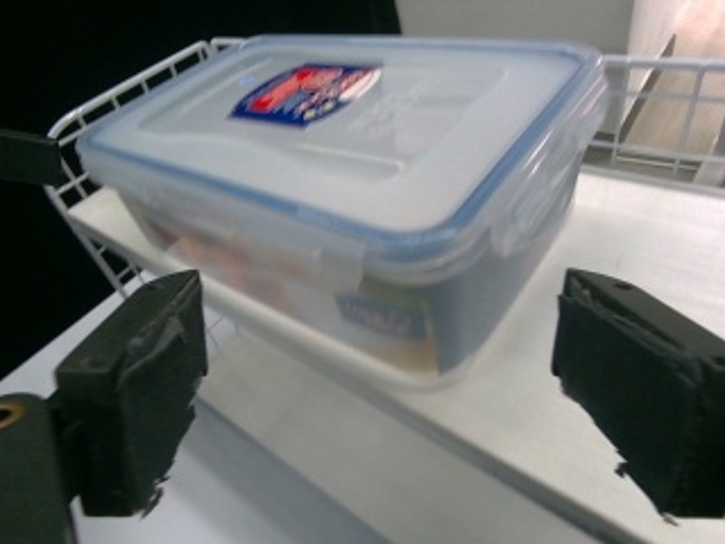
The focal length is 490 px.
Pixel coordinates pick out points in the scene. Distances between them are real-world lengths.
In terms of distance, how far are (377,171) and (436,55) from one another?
0.278ft

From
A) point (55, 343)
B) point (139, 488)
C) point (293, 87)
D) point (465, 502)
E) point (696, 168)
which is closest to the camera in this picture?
point (139, 488)

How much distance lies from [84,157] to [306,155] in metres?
0.11

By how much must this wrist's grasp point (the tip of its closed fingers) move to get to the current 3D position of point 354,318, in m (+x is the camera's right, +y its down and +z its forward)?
(-0.006, 0.009, 0.049)

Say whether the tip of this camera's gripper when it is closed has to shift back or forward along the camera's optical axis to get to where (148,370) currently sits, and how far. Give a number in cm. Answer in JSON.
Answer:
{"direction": "back", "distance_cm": 3.9}

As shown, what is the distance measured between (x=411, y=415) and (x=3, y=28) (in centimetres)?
112.9

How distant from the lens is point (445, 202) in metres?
0.13

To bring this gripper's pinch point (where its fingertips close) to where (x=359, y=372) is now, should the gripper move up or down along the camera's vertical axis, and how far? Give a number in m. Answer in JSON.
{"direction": "down", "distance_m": 0.030}

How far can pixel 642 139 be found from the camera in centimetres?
166.9

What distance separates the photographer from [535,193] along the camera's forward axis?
149 millimetres

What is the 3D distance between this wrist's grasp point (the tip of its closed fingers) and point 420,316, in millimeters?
32

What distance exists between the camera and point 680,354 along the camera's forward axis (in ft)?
0.23

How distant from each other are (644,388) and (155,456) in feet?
0.25

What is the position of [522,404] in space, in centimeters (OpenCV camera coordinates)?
(5.0, 4.1, 15.6)

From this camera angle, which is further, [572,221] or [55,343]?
[55,343]

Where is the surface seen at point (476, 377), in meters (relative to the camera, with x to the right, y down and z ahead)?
(0.038, 0.035, 0.165)

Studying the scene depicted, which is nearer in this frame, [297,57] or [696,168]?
[297,57]

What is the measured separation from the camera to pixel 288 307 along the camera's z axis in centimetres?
18.9

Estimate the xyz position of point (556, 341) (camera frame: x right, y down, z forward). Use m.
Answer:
(0.038, 0.014, 0.098)

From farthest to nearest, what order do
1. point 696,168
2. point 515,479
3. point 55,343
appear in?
point 696,168
point 55,343
point 515,479

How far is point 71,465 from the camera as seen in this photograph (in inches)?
2.55

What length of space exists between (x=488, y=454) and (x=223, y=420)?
318 mm

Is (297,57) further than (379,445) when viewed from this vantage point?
No

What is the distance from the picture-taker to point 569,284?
9.4cm

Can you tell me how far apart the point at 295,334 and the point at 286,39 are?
15.7 centimetres

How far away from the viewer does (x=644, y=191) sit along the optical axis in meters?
0.22

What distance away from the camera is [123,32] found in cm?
108.3
